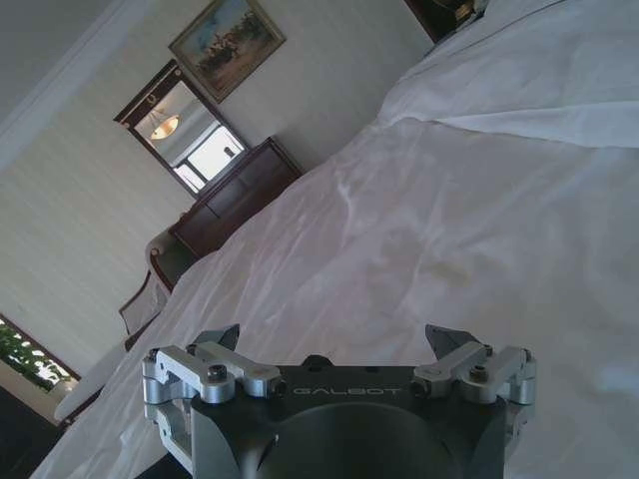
### How far apart, point to point, are point <526, 85> and point <186, 36>, in cm? Just the number.
348

### Calculate the distance from point <97, 84> to point <310, 106>. Answer in cm. Just the number.
185

### What is the Euclidean distance between point <108, 217> and point <116, 411>, in cm? Just the number.
334

